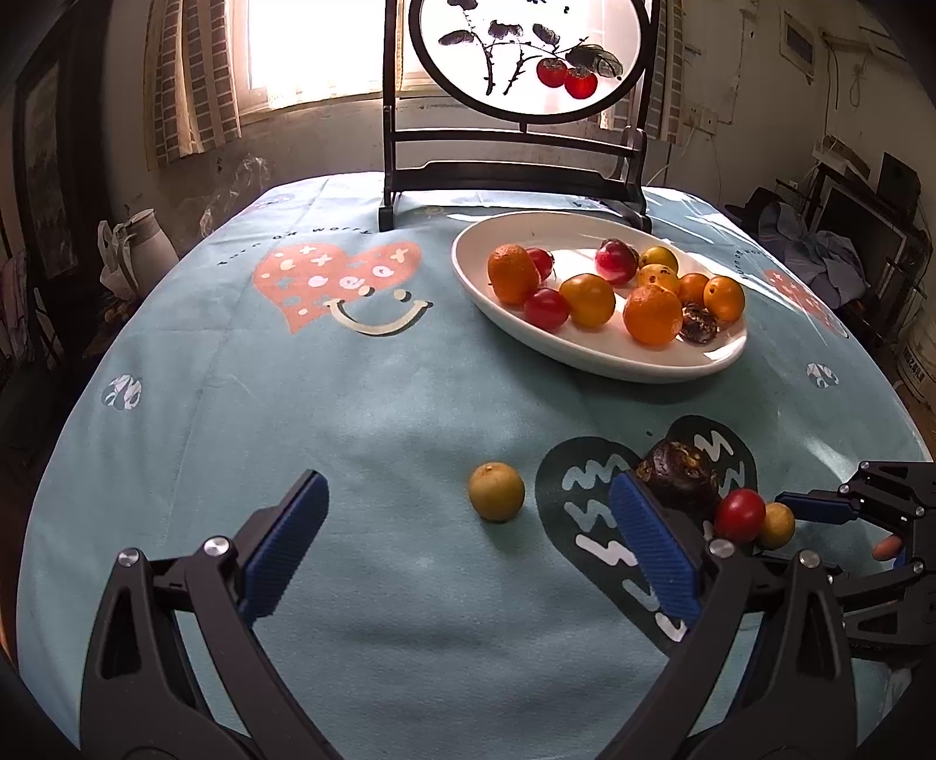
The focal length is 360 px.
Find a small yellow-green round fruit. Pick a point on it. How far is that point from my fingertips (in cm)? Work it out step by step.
Where the fingertips would meet: pixel (467, 464), depth ≈ 13.1 cm
Small yellow-green round fruit: pixel (496, 491), depth ≈ 14.6 cm
Ahead = object depth − fingertip depth = 14.6 − 13.1 = 1.5 cm
Right of the fingertips ≈ 1.2 cm
Down from the fingertips ≈ 1.6 cm
Distance = √(ahead² + right² + down²) = √(1.5² + 1.2² + 1.6²) = 2.5 cm
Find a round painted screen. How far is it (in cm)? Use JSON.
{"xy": [520, 76], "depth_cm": 33.5}
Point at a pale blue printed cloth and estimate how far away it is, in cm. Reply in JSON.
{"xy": [245, 444], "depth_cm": 16.8}
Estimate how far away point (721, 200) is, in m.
1.005
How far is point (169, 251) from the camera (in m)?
0.612
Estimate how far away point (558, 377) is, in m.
0.219
